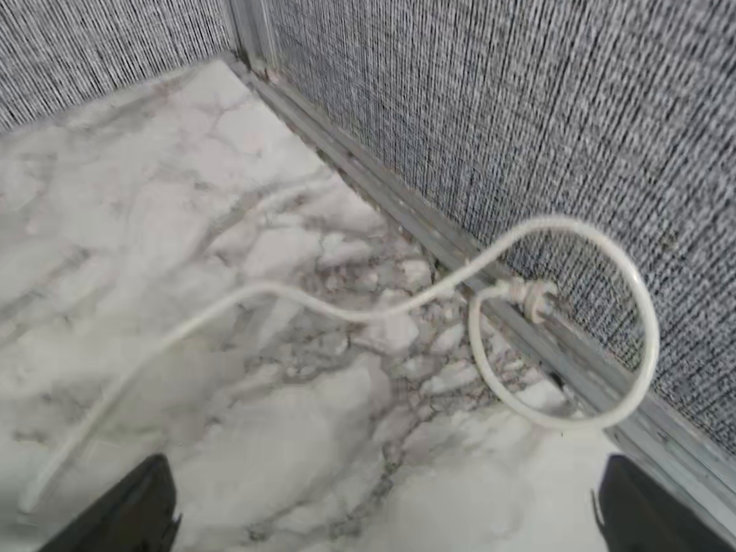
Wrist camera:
### Camera-wise, pixel <179, 46> or pixel <266, 194>, which is closer?
[a] pixel <266, 194>
[b] pixel <179, 46>
a

### What margin of depth does pixel <266, 50> have over pixel <64, 222>?
[a] 6.7 centimeters
[b] 16.3 centimeters
[c] 10.5 centimeters
b

### What depth does the camera see pixel <73, 106> at?
[a] 97.7 centimeters
[b] 214.8 centimeters
[c] 44.4 centimeters
[d] 472.3 centimeters
c

### Range to pixel <256, 33>?
[a] 100.4 centimeters
[b] 208.6 centimeters
[c] 23.3 centimeters
[d] 48.3 centimeters
d

